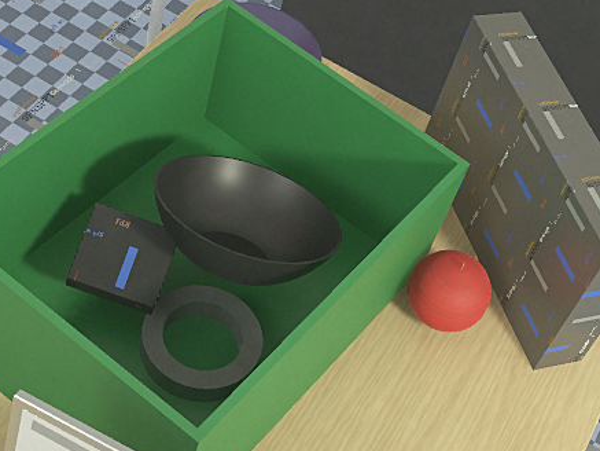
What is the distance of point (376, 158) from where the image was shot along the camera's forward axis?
4.029 feet

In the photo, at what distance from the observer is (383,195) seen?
1.253 metres

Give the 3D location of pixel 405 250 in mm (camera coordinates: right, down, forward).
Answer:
(99, 24, 1161)

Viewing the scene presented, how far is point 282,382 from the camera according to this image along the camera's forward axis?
1.054m

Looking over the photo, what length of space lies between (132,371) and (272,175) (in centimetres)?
23.6

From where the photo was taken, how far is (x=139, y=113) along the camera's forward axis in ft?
3.986

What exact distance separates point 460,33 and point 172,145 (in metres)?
0.578

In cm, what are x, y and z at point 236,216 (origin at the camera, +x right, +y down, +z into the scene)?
(-6.2, -0.9, 121.4)

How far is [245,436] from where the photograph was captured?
1.062m

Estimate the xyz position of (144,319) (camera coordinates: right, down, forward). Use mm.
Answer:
(-145, 88, 1157)

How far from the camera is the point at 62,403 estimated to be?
104.2cm

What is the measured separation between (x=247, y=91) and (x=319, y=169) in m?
0.111

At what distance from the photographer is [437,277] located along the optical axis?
3.949 feet

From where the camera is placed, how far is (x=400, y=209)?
4.101 ft

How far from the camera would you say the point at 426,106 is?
73.15 inches

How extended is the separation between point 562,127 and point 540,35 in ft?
1.712
